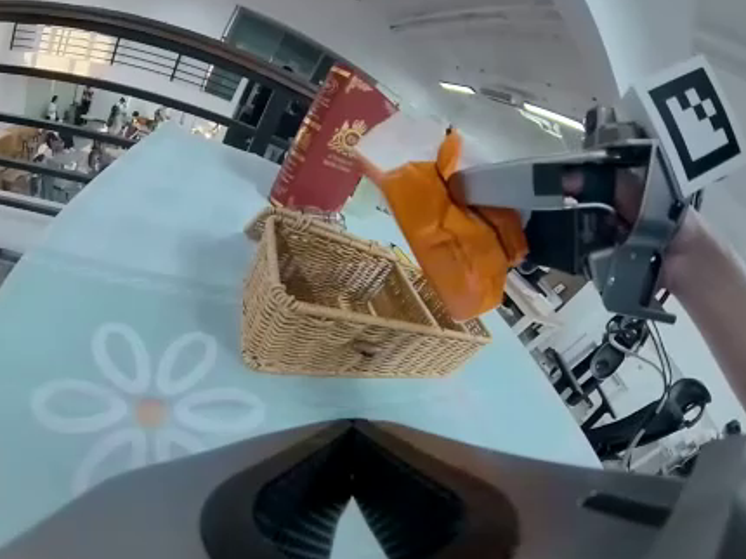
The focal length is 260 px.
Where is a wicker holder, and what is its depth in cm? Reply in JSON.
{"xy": [372, 318], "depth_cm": 21.3}
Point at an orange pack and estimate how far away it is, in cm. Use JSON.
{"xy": [467, 250], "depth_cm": 16.0}
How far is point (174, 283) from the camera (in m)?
0.232
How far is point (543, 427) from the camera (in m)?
0.413
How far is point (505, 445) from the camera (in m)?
0.322
